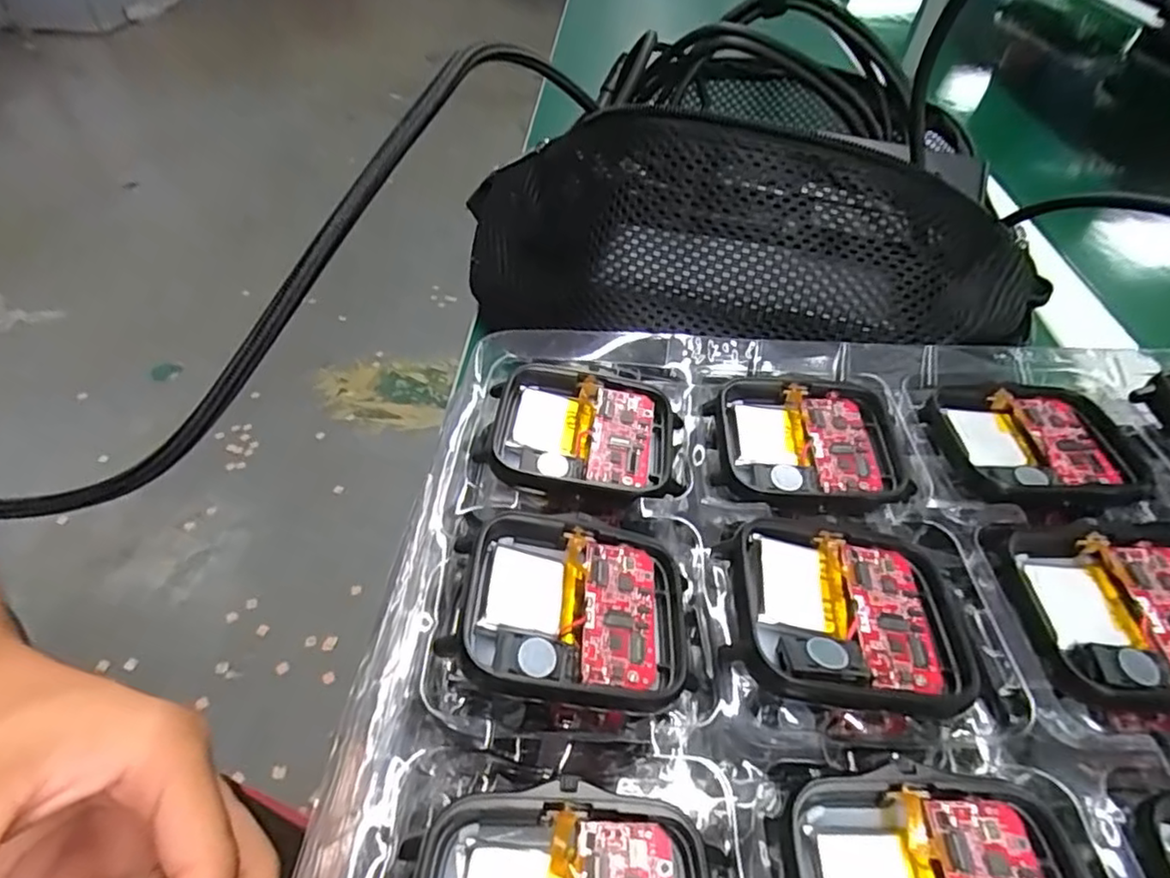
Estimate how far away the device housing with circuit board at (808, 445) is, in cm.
15.9
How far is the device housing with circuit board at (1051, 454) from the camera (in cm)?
15.9
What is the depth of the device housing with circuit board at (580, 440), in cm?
15.8
